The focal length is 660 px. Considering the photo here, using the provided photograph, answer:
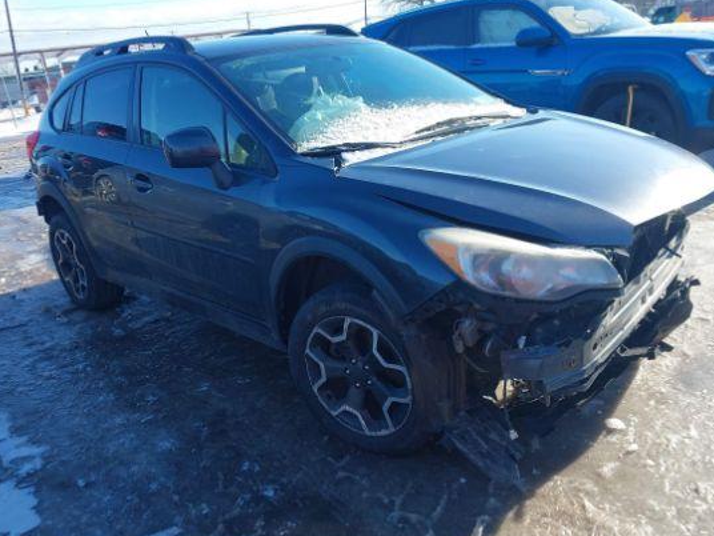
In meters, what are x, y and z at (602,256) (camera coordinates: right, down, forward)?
(0.87, -0.04, 2.37)

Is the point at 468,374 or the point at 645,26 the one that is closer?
the point at 468,374

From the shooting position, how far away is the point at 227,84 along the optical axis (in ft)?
10.7

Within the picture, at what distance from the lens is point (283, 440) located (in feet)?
10.1

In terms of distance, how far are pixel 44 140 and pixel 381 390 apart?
3.56 m

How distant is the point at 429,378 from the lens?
8.31ft

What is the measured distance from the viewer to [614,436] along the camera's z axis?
9.46 feet

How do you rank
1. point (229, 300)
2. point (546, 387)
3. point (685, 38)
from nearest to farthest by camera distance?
point (546, 387) → point (229, 300) → point (685, 38)

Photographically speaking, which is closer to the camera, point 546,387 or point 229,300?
point 546,387

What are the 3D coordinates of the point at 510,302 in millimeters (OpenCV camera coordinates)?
(530, 117, 2290)

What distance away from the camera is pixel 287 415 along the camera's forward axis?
3.30 m

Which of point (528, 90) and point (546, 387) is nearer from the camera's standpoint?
point (546, 387)

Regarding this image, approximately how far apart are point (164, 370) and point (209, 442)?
0.94 metres

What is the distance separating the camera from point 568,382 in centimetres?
237

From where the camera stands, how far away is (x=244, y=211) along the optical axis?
3095 mm

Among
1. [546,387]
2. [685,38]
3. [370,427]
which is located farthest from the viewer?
[685,38]

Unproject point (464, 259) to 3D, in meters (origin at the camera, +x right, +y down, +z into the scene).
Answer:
(0.38, -0.03, 2.33)

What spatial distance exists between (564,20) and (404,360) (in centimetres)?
558

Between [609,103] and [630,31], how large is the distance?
2.66 ft

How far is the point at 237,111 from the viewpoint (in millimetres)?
3173

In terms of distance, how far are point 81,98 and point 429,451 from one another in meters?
3.41

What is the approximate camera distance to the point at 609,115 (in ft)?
21.5

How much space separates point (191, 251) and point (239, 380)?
782mm
